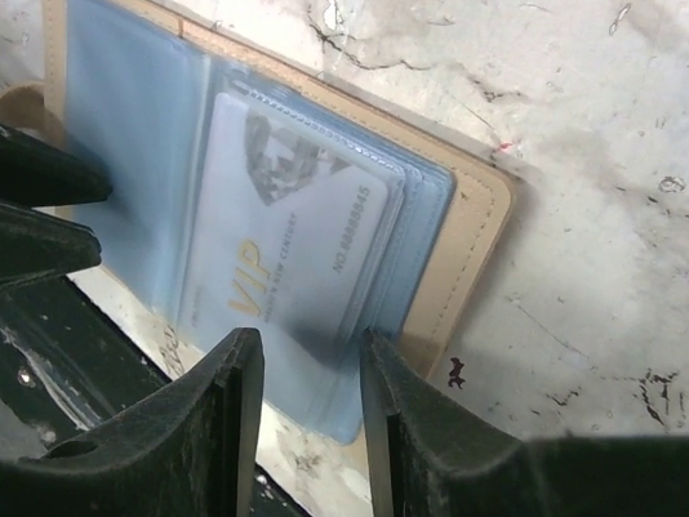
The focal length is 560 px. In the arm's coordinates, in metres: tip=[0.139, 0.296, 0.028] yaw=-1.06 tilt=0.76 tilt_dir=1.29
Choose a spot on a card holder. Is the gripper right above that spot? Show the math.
Card holder: pixel (150, 76)
Going straight down, the gripper lands at: (330, 326)
Gap right in the picture ≈ -0.060 m
Gap up in the picture ≈ 0.067 m
Picture right, in the arm's axes = (cos(yaw), sin(yaw)) = (cos(-1.06), sin(-1.06)) = (0.489, -0.872)
Picture up, in the arm's axes = (-sin(yaw), cos(yaw)) = (0.872, 0.489)
Move = gap right × picture right + gap up × picture up = -0.060 × (0.489, -0.872) + 0.067 × (0.872, 0.489) = (0.029, 0.085) m
New position = tip + move = (0.139, 0.296) + (0.029, 0.085) = (0.168, 0.381) m
Distance to move = √(0.029² + 0.085²) = 0.090 m
Lined up (within 0.02 m)? 0.090 ≥ 0.02, so no
